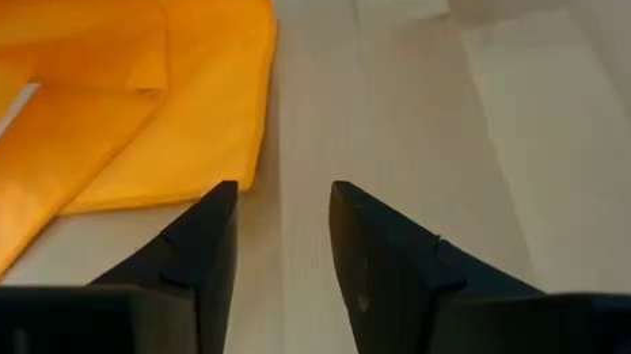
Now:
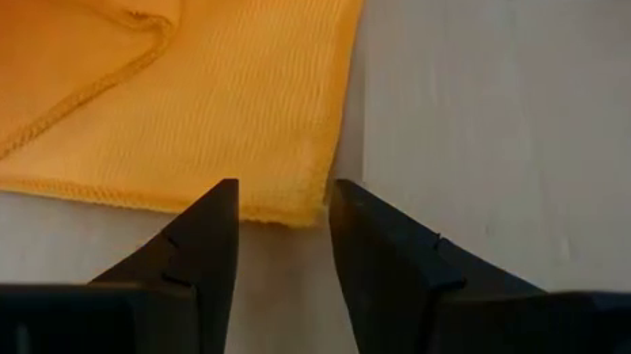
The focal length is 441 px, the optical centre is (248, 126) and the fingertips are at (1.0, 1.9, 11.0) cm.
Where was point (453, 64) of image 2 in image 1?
[329, 84]
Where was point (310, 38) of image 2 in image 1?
[242, 85]
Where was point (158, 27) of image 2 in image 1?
[155, 96]
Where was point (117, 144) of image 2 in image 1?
[144, 173]
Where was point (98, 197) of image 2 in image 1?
[138, 206]
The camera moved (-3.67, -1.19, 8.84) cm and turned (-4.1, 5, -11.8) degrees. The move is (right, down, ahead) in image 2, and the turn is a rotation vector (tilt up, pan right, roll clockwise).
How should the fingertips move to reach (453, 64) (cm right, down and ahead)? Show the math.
Same point in image 1: (329, 84)
Lens distortion: small
With the camera's turn undone = (329, 84) rotated by (4.1, -5, 11.8) degrees = (301, 66)
Disparity in x = 301 - 453 = -152 px
Pixels from centre = 301 - 248 = 53 px
Depth = (focal length × move right - pixels from centre × move ahead) / disparity = (441 × (-3.67) - 53 × 8.84) / (-152) = (-1618.47 - 468.52) / (-152) = -2086.99 / (-152) = 13.7 cm
Right of the camera = (x - centre x) × depth / focal length = (453 - 248) × 13.7 / 441 = 6.4 cm
Down from the camera = (y - centre y) × depth / focal length = (64 - 126) × 13.7 / 441 = -1.9 cm
From the fingertips = (right, down, depth) - fingertips = (6.4, -1.9, 13.7) - (1.0, 1.9, 11.0) = (5.4, -3.8, 2.7) cm
Between the fingers? no
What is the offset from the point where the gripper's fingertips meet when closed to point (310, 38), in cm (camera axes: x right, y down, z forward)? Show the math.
Same point in image 1: (242, 85)
Lens distortion: small
With the camera's turn undone = (242, 85) rotated by (4.1, -5, 11.8) degrees = (215, 49)
Disparity in x = 215 - 310 = -95 px
Pixels from centre = 215 - 248 = -33 px
Depth = (focal length × move right - pixels from centre × move ahead) / disparity = (441 × (-3.67) - (-33) × 8.84) / (-95) = (-1618.47 - (-291.72)) / (-95) = -1326.75 / (-95) = 14.0 cm
Right of the camera = (x - centre x) × depth / focal length = (310 - 248) × 14.0 / 441 = 2.0 cm
Down from the camera = (y - centre y) × depth / focal length = (38 - 126) × 14.0 / 441 = -2.8 cm
From the fingertips = (right, down, depth) - fingertips = (2.0, -2.8, 14.0) - (1.0, 1.9, 11.0) = (1.0, -4.7, 3.0) cm
Between the fingers? no
